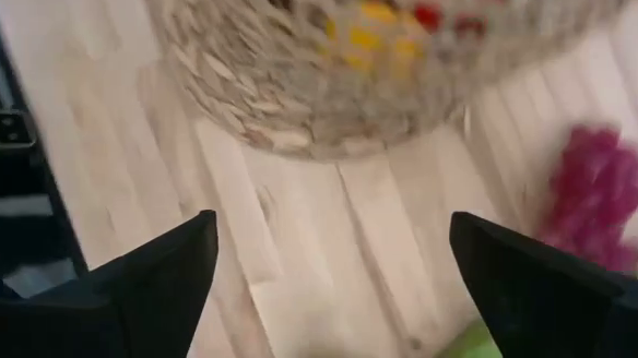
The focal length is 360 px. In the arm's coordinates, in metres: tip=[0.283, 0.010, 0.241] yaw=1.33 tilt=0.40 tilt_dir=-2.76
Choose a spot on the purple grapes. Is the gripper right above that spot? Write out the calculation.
Purple grapes: at (604, 199)
Where the gripper would land: (376, 171)
Error right in the picture ≈ 0.179 m
Error up in the picture ≈ -0.017 m
Picture right, in the arm's axes = (cos(yaw), sin(yaw)) = (cos(1.33), sin(1.33)) = (0.238, 0.971)
Picture up, in the arm's axes = (-sin(yaw), cos(yaw)) = (-0.971, 0.238)
Move = error right × picture right + error up × picture up = 0.179 × (0.238, 0.971) + (-0.017) × (-0.971, 0.238) = (0.059, 0.170) m
Target = tip + move = (0.283, 0.010) + (0.059, 0.170) = (0.342, 0.180) m
Length of the move = √(0.059² + 0.170²) = 0.180 m
Lined up (within 0.02 m)? 0.180 ≥ 0.02, so no
